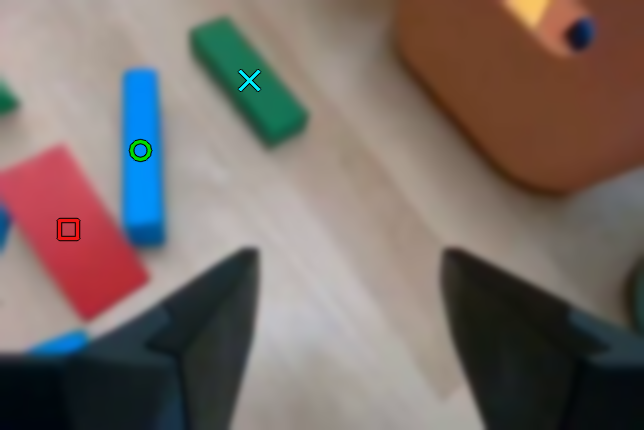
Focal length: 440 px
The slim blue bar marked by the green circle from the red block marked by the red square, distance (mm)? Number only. 41
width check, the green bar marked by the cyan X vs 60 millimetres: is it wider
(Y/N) N
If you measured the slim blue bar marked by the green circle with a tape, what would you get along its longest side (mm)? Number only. 80
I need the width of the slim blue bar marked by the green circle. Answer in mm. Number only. 15
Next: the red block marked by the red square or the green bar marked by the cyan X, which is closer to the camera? red block
